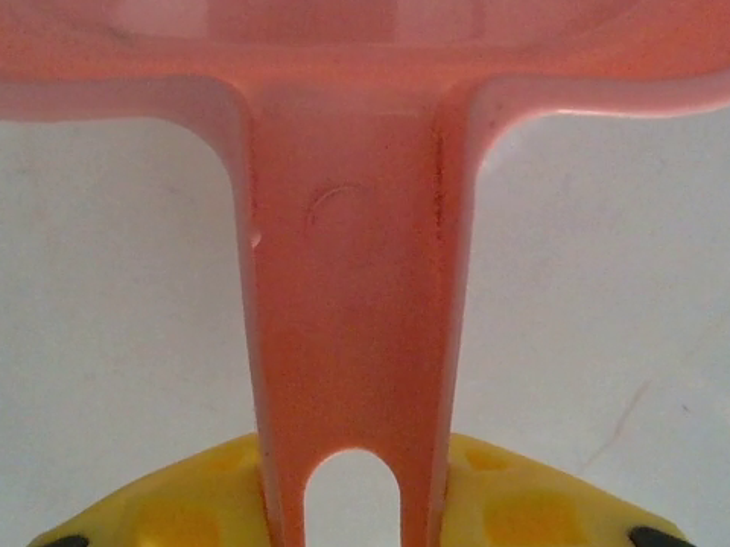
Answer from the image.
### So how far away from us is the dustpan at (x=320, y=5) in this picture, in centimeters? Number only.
9.7

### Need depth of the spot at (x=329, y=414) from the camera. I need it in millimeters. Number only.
75

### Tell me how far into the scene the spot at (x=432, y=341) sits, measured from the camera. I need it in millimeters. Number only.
73

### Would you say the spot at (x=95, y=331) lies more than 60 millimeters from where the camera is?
yes

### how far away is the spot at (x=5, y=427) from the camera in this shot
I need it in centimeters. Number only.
13.3

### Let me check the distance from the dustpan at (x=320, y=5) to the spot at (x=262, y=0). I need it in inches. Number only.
0.4

